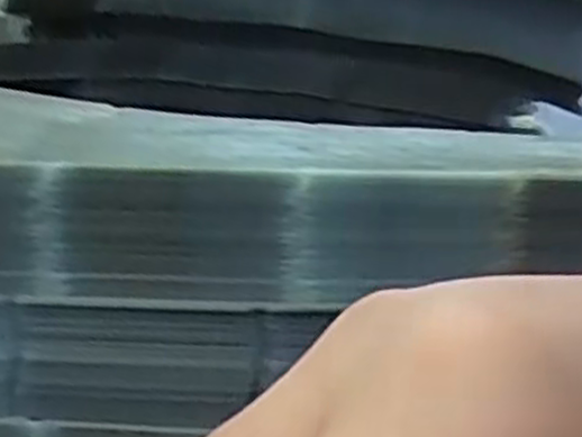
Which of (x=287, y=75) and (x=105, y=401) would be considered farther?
(x=287, y=75)

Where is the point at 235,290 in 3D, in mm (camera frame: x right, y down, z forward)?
(-23, 29, 365)

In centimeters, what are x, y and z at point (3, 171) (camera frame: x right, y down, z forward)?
(-11.3, -1.9, 35.8)

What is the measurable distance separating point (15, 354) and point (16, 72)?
1.275ft

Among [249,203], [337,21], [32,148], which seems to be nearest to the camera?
[249,203]

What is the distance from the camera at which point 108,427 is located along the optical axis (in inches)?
14.95

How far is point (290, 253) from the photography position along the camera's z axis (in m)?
0.361

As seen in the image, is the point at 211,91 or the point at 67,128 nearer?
the point at 67,128

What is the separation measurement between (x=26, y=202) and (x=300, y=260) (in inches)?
4.40

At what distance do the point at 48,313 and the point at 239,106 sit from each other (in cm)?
34.5

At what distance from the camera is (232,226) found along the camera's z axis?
36.0 cm

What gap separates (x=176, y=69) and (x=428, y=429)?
598 millimetres

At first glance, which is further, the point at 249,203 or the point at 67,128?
the point at 67,128

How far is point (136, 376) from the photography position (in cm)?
37.3

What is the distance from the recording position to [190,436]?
0.376 meters

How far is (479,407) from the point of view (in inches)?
3.96

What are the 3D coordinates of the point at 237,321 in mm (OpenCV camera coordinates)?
(-22, 42, 363)

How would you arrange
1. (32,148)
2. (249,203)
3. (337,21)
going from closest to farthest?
(249,203) → (32,148) → (337,21)

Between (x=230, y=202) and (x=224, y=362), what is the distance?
6.7 centimetres

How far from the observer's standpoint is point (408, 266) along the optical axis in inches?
14.45

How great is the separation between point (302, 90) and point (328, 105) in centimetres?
2.2

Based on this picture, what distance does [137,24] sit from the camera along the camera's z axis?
2.160 ft

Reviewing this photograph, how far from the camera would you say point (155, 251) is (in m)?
0.364
